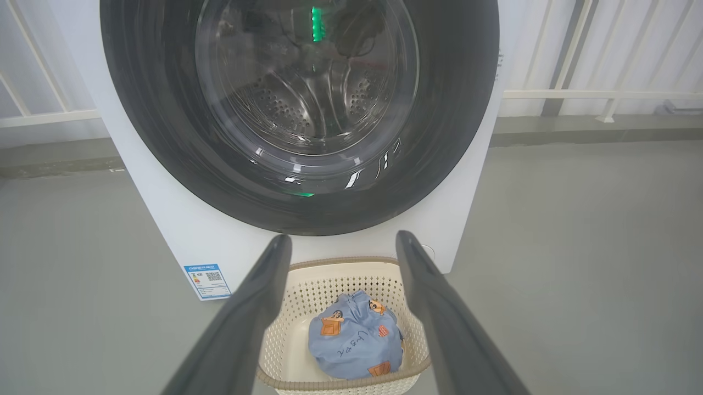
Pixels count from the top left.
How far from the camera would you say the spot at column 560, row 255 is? 726 mm.
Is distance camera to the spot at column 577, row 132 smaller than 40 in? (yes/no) no
